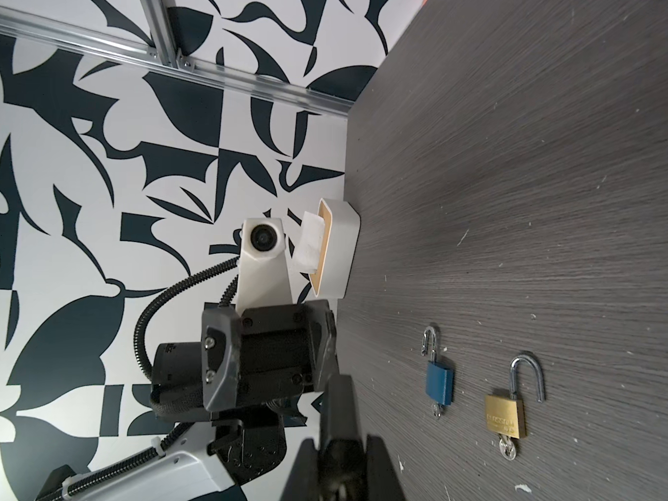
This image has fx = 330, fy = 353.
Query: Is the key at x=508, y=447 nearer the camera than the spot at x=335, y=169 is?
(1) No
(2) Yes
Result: 2
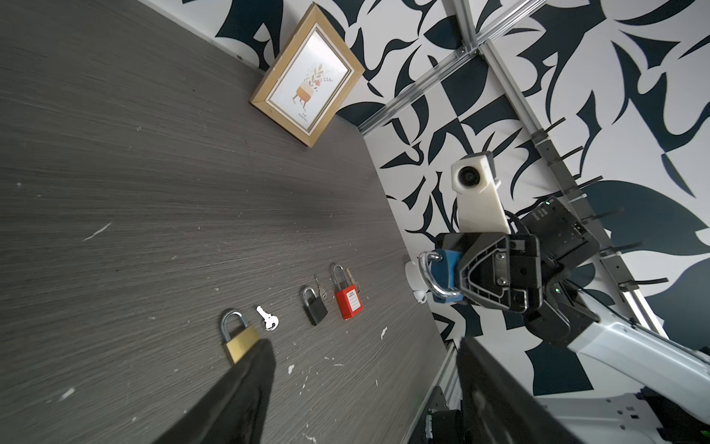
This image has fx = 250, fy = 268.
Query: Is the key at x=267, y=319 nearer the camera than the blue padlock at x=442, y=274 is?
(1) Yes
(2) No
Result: 2
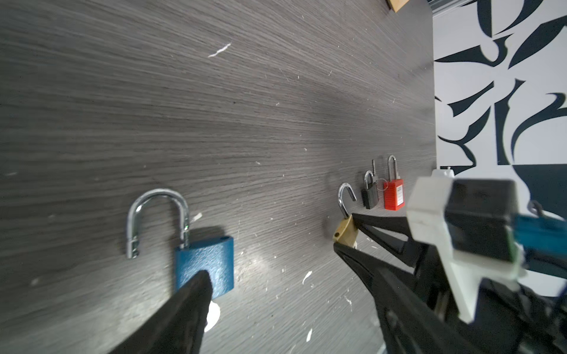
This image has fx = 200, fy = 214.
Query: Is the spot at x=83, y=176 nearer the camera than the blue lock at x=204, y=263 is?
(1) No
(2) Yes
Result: 2
